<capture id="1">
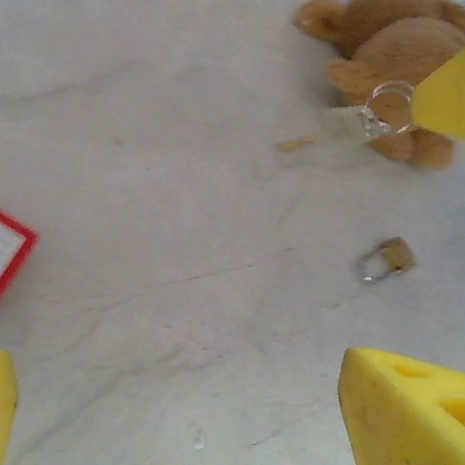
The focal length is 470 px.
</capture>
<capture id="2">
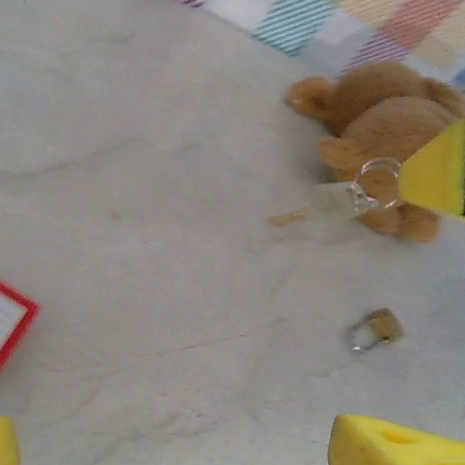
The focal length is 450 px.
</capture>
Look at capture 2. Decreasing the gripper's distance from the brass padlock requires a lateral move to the right.
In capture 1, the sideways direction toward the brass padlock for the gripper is right.
